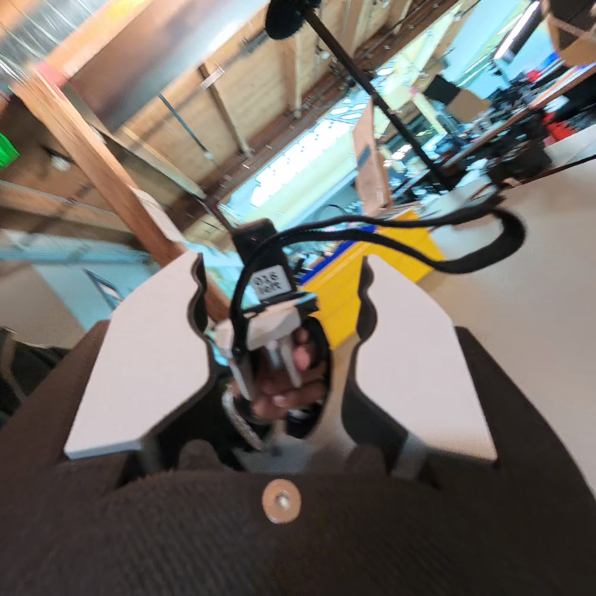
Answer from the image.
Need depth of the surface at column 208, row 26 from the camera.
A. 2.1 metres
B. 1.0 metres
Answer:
A
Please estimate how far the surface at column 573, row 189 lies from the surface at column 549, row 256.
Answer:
0.2 metres
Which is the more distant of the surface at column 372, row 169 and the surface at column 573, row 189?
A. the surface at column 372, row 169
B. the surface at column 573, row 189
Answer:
A
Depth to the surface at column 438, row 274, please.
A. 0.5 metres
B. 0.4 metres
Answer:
A
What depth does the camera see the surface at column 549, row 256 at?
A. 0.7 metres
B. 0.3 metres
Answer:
B
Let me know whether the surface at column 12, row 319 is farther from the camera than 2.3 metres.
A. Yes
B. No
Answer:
A
